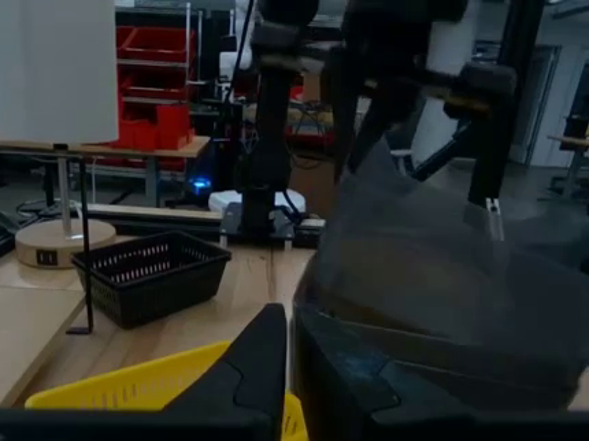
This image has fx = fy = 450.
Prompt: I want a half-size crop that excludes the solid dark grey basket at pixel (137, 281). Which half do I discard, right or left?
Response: left

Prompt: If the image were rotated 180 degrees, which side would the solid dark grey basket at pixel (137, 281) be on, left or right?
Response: right

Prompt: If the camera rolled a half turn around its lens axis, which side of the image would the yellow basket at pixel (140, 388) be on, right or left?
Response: right

